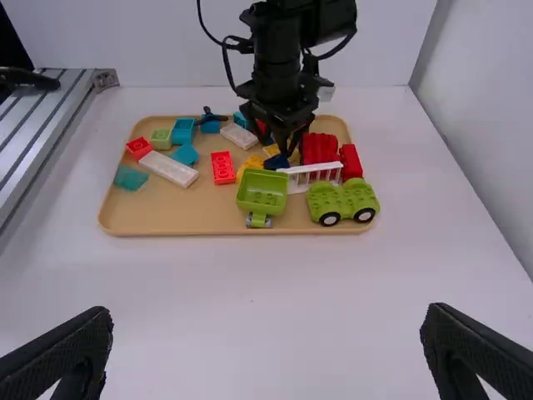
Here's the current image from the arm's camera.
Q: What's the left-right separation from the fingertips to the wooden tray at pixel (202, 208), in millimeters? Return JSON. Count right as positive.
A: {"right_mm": -94}
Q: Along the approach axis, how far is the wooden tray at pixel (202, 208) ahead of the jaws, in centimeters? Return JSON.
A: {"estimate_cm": 34.5}
